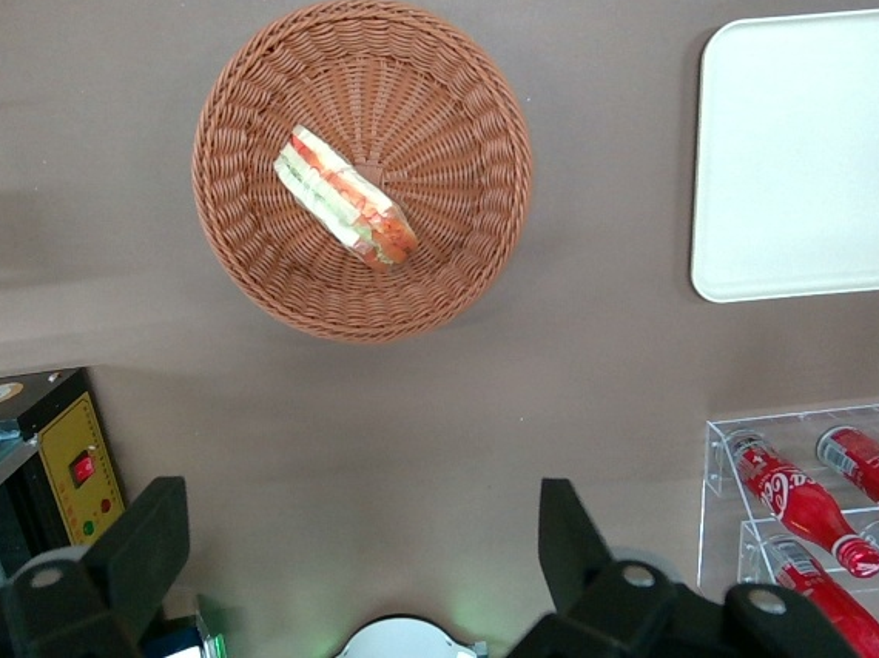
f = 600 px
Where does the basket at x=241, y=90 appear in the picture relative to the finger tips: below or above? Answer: above
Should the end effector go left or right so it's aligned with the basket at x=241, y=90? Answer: left
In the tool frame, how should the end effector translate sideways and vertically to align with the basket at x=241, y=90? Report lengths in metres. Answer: left 0.132, up 0.168
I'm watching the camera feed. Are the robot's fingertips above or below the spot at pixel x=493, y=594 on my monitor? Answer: above
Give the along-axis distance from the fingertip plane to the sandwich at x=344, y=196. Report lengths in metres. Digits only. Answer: 0.324
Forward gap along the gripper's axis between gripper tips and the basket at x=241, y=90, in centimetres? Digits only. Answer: 37.9
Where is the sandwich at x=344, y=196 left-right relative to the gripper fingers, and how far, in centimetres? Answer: left 4.0
